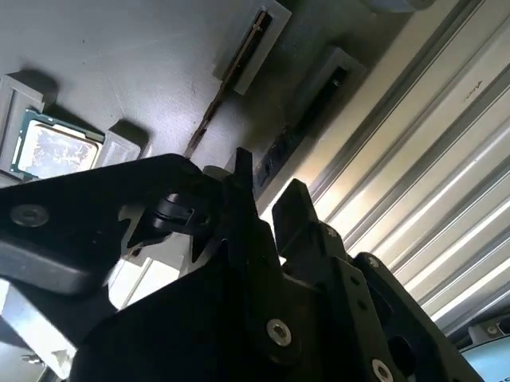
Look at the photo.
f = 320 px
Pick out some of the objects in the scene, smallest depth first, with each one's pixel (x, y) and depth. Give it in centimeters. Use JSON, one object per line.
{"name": "gray plastic holder", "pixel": [280, 15], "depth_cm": 11.4}
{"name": "gray plastic holder", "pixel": [334, 57], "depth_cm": 12.2}
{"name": "gray plastic holder", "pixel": [124, 142], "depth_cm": 15.1}
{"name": "aluminum profile", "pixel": [413, 173], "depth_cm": 17.6}
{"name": "gray plastic holder", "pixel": [488, 330], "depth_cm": 22.0}

